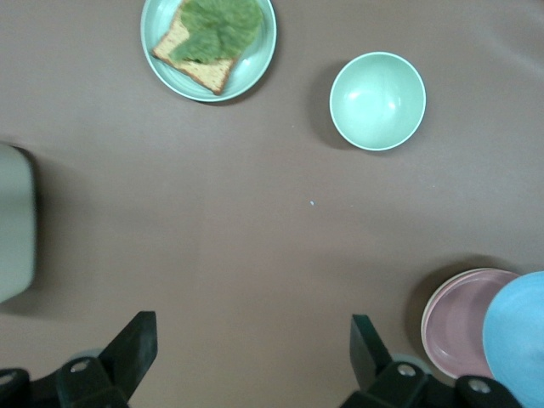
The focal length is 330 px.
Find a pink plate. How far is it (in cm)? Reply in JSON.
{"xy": [452, 322], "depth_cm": 52.8}
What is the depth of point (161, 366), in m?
0.576
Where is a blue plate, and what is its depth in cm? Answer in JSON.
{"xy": [157, 13], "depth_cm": 48.7}
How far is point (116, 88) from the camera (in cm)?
51.7
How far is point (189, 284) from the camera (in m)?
0.556
